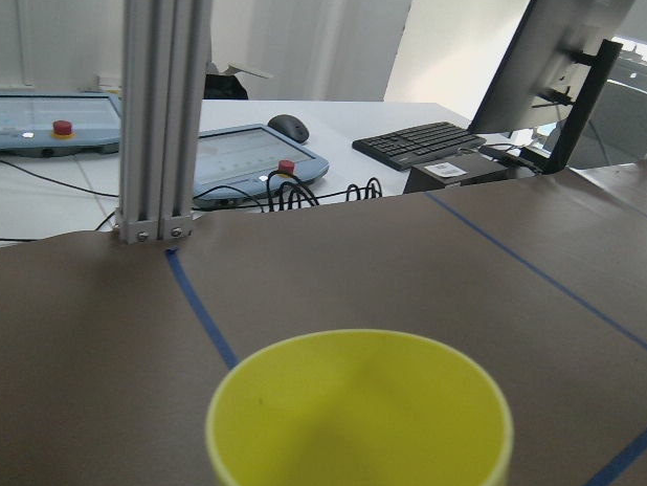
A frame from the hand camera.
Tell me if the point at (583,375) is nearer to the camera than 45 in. Yes
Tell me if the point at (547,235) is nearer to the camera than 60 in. Yes
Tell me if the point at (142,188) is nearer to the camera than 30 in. Yes
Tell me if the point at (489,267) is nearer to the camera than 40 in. Yes
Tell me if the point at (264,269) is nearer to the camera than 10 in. No
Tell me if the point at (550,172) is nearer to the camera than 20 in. No
